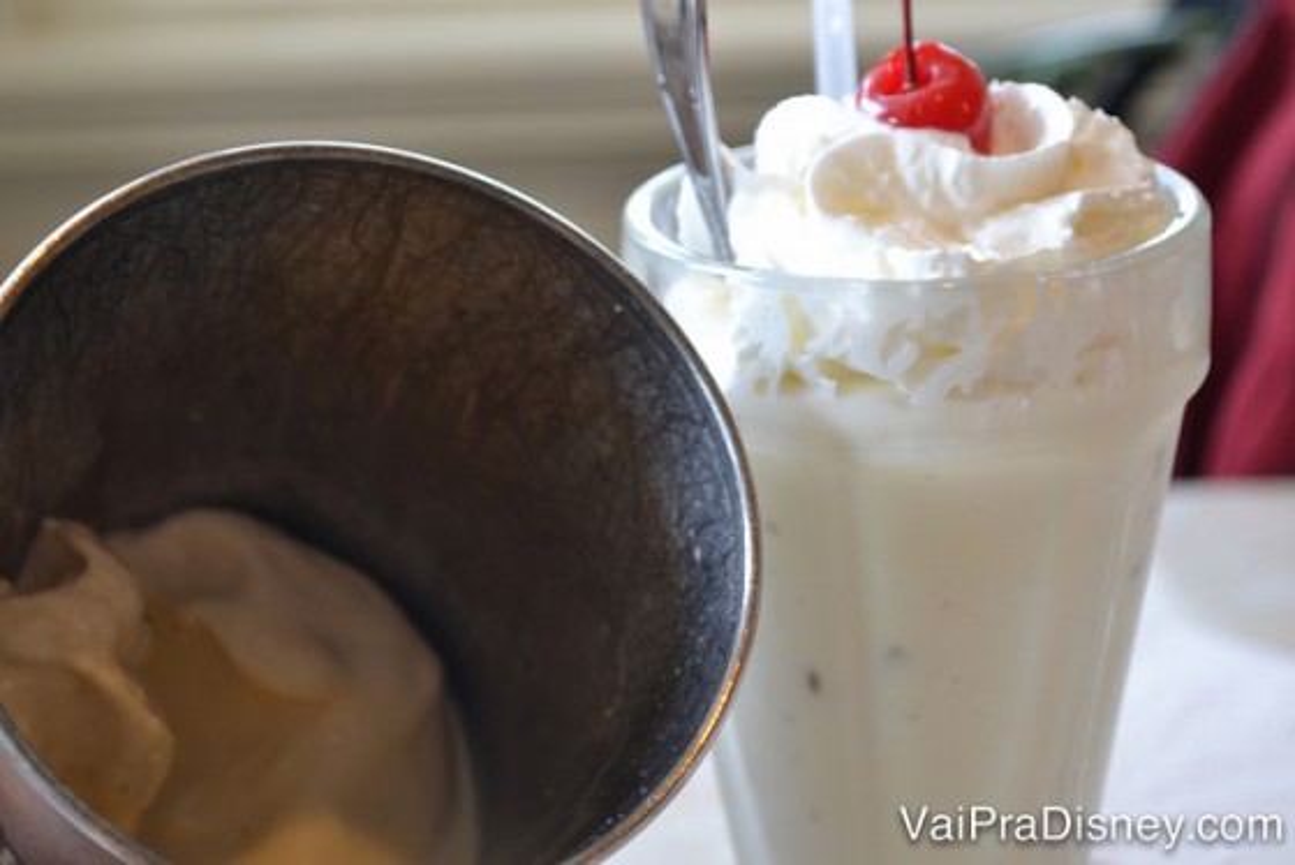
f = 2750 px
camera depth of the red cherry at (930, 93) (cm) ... 41.6
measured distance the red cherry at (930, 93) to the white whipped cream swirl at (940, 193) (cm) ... 1.7
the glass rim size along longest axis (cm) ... 8.9
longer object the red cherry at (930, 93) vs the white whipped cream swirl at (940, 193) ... white whipped cream swirl
